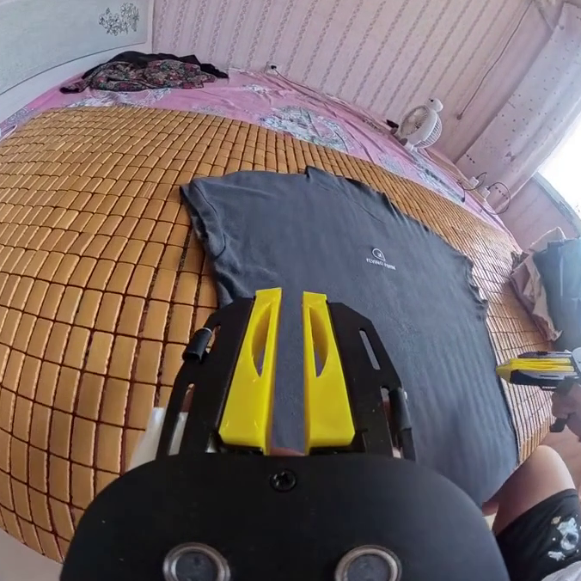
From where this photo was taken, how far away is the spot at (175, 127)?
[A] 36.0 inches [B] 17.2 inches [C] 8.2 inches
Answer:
B
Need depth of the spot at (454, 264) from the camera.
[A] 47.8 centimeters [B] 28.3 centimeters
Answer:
A
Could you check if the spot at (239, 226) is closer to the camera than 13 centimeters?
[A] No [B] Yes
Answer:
A
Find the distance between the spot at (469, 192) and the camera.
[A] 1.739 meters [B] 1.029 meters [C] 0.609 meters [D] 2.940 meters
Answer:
B
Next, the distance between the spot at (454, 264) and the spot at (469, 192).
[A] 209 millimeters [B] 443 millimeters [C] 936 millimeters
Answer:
C
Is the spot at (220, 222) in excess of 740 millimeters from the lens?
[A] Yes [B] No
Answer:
B
